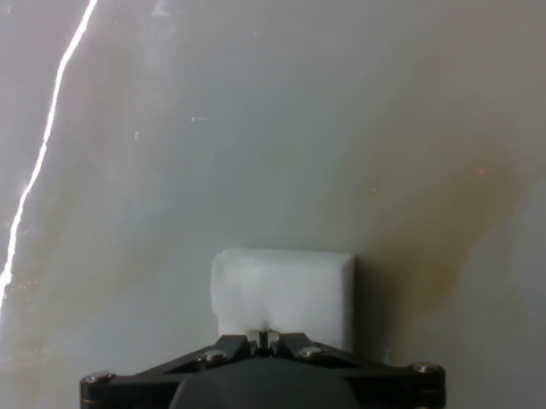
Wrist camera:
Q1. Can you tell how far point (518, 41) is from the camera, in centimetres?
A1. I'd say 23.2 centimetres.

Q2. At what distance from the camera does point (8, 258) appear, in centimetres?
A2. Estimated at 32.5 centimetres.

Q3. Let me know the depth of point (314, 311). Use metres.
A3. About 0.236 metres.

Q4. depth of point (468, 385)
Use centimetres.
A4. Looks like 24.6 centimetres.

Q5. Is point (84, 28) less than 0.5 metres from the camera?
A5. Yes

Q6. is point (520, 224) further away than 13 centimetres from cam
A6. Yes

